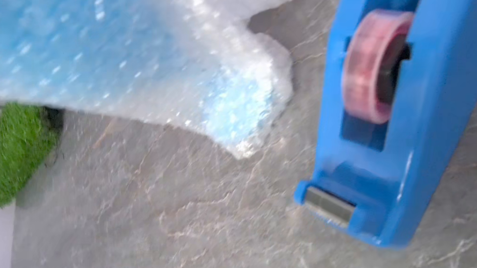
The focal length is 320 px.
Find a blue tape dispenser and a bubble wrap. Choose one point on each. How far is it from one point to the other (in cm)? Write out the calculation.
Blue tape dispenser: pixel (419, 26), depth ≈ 11.4 cm
Bubble wrap: pixel (63, 7), depth ≈ 11.4 cm
Gap in the image plane ≈ 12.9 cm
Depth gap = 11.4 - 11.4 = 0.0 cm
Straight-line distance = sqrt(gap in the image plane^2 + depth gap^2) = sqrt(12.9^2 + 0.0^2) = 12.9 cm
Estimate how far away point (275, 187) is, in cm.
21.4
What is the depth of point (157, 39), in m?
0.15
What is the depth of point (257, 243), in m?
0.22
